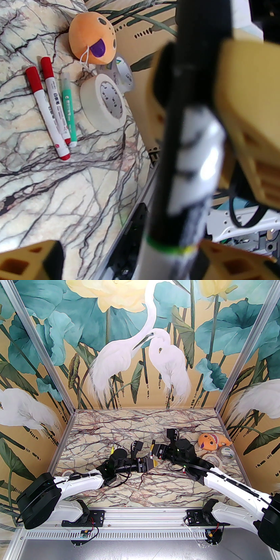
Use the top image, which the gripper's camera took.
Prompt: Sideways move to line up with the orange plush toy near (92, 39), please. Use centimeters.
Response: Left 4 cm

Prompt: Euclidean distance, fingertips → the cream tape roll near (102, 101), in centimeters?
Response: About 34 cm

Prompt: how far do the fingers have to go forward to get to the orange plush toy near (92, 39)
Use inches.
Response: About 14 in

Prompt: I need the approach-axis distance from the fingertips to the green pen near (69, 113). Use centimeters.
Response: About 27 cm

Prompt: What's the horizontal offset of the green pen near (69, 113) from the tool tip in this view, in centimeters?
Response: Left 7 cm

